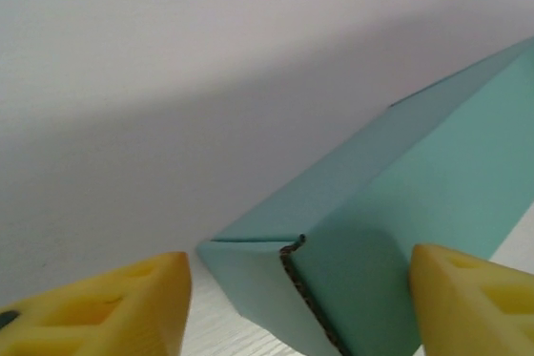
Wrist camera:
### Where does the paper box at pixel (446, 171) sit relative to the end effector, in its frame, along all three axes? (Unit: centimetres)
The TCP reaches the paper box at pixel (446, 171) after a tool-frame translation of 4.8 centimeters to the right, 0.9 centimeters up and 3.2 centimeters forward.

